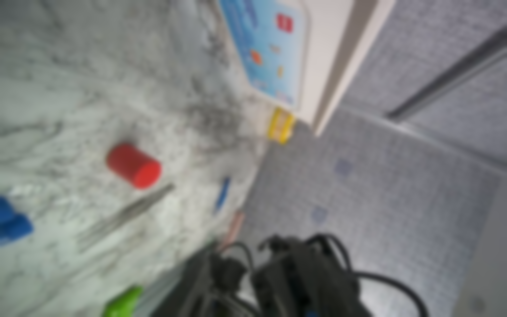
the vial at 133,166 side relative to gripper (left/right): Left.
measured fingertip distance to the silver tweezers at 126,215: 7.6 in.
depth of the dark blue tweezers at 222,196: 19.0 in.
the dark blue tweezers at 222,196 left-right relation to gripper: Left.
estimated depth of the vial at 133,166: 6.3 in.
